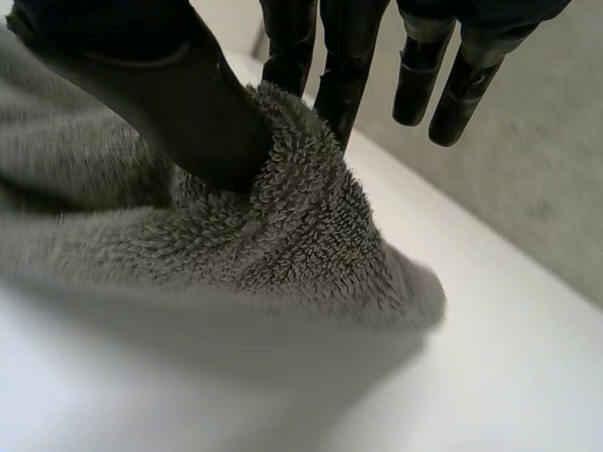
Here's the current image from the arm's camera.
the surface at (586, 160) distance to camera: 53 cm
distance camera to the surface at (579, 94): 53 cm
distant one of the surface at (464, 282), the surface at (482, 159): The surface at (482, 159)
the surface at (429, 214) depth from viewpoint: 57 cm
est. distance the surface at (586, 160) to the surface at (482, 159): 14 cm
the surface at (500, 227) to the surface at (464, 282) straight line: 24 cm
